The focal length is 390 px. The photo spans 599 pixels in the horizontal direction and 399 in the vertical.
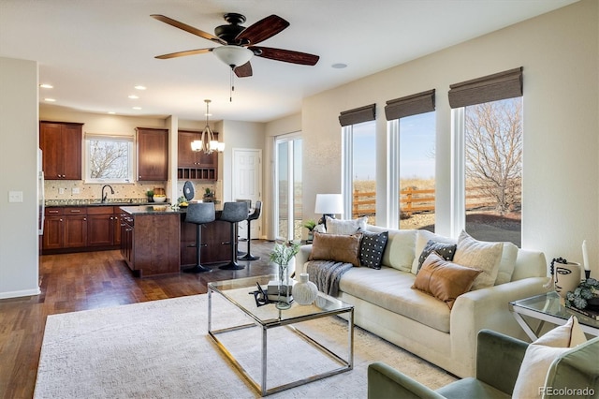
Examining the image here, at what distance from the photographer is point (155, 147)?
8.49 metres

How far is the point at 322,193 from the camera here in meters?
6.05

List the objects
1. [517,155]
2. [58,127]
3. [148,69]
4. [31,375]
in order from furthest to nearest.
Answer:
[58,127] → [148,69] → [517,155] → [31,375]

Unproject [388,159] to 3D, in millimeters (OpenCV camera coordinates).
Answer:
(1116, -497, 4852)

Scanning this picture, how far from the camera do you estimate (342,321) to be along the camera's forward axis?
12.2ft

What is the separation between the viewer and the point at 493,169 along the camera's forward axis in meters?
3.76

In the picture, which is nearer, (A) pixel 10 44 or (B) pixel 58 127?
(A) pixel 10 44

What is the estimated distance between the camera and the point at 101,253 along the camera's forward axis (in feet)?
24.3

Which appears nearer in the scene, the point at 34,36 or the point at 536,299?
the point at 536,299

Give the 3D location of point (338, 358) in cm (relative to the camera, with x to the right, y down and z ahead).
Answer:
(29, 119, 292)

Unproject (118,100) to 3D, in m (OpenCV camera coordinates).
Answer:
(-3.14, -1.71, 6.74)

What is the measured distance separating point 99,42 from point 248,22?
5.39 feet

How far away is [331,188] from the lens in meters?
5.81

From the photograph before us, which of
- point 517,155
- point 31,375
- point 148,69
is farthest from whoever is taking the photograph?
point 148,69

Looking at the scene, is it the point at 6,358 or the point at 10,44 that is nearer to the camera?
the point at 6,358

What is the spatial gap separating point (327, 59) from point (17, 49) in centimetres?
333

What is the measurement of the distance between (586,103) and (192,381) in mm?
3510

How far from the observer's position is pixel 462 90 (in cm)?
386

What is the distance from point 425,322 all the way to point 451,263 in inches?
21.5

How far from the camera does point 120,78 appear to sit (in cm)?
528

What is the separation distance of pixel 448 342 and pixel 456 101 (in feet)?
7.89

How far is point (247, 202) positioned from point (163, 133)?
343cm

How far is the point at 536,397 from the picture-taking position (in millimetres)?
1260
